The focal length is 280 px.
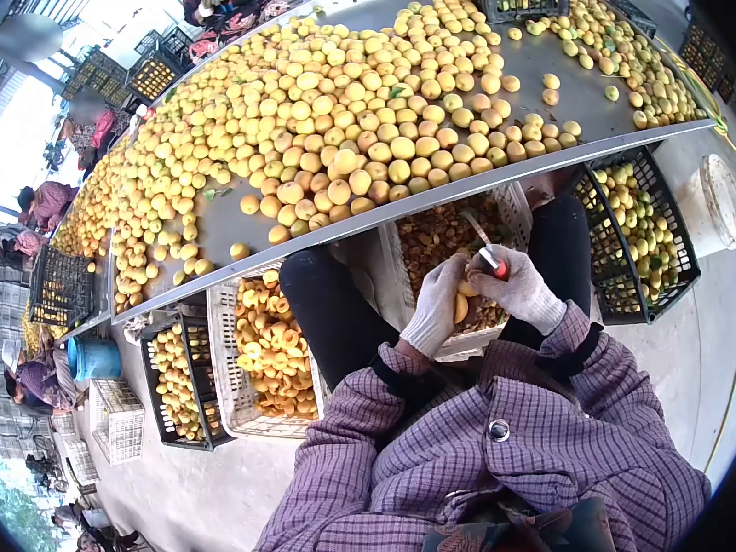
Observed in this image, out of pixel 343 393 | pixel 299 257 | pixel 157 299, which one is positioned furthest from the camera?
pixel 157 299

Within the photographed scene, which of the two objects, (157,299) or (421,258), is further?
(421,258)

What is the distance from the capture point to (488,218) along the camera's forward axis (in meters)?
0.759

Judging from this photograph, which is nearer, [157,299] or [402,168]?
[402,168]

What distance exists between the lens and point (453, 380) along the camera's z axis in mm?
407

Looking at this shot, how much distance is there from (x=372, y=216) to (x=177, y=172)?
59.6cm

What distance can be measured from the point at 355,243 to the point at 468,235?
1.199 ft

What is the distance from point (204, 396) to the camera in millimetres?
741

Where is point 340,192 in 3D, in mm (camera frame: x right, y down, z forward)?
(-48, -150, 493)

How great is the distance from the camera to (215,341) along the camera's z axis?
29.04 inches

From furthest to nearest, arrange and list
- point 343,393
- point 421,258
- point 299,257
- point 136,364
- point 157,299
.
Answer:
point 136,364, point 421,258, point 157,299, point 299,257, point 343,393

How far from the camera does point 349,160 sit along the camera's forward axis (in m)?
0.481

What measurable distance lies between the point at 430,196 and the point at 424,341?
0.761ft

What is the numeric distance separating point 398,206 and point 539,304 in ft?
0.887

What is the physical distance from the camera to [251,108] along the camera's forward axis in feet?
1.810

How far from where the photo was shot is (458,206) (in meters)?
0.798

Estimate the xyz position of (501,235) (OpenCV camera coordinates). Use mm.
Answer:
(375, -108, 726)

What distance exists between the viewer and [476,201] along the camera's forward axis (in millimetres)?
778

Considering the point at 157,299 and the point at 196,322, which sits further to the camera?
the point at 196,322

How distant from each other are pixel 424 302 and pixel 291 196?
0.331 metres

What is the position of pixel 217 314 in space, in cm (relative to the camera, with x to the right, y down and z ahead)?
(-45.6, 12.3, 77.4)

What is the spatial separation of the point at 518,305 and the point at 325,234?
1.086 feet

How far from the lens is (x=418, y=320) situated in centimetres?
37.0
